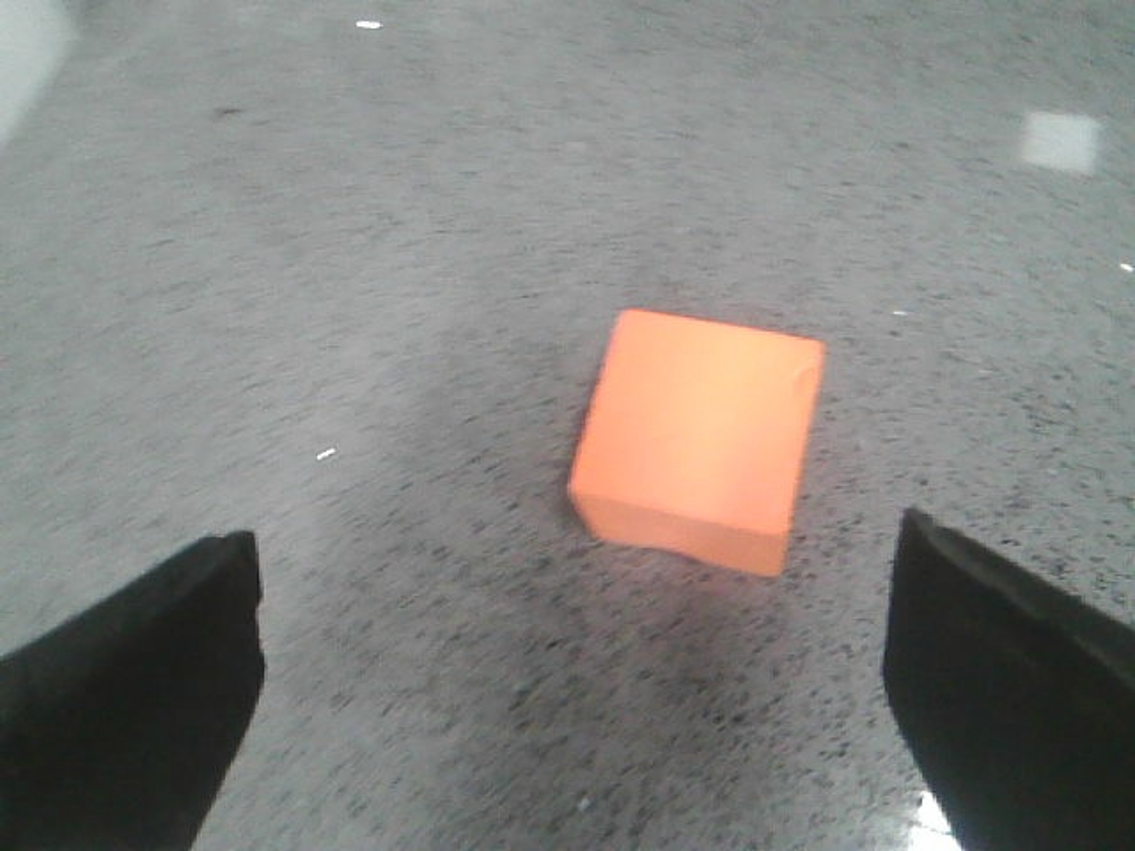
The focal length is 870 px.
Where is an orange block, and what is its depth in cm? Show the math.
Location: (699, 417)
Edges: (671, 549), (716, 323)
Apparent span = √((716 − 671)² + (549 − 323)²) = 230 px
Real span ≈ 7.2 cm
Distance from the camera = focal length × real span / apparent span = 870 × 7.2 / 230 = 27.2 cm
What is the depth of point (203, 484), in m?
0.341
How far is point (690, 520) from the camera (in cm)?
24.4
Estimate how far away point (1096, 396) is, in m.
0.293
